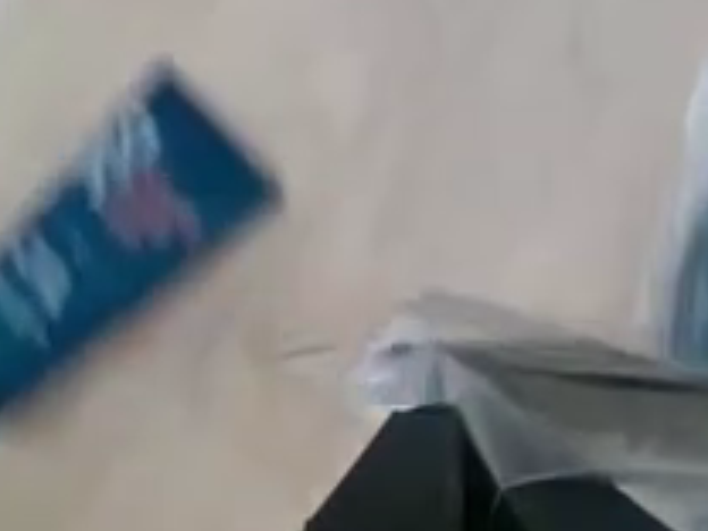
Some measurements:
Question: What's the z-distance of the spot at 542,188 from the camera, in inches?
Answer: 9.8 inches

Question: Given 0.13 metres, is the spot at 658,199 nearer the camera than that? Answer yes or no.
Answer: No

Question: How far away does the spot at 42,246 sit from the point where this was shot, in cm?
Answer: 27.9 centimetres

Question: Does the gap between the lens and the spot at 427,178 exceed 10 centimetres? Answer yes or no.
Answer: Yes

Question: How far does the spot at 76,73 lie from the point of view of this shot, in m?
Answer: 0.289 metres

